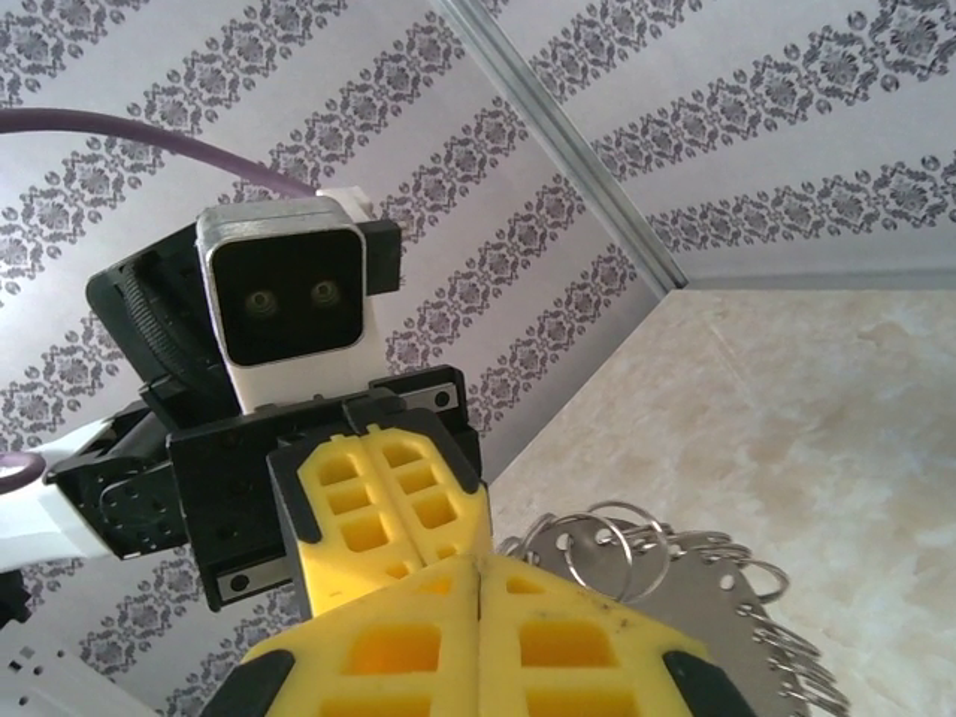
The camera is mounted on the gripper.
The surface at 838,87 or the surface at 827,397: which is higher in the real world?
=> surface at 838,87
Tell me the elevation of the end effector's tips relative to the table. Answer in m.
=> 0.314
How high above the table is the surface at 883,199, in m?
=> 0.071
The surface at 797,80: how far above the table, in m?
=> 0.206
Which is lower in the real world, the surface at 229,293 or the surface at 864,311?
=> surface at 864,311
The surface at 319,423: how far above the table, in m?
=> 0.332
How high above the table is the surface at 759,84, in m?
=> 0.217
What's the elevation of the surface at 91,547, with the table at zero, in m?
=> 0.345
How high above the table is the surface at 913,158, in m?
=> 0.105
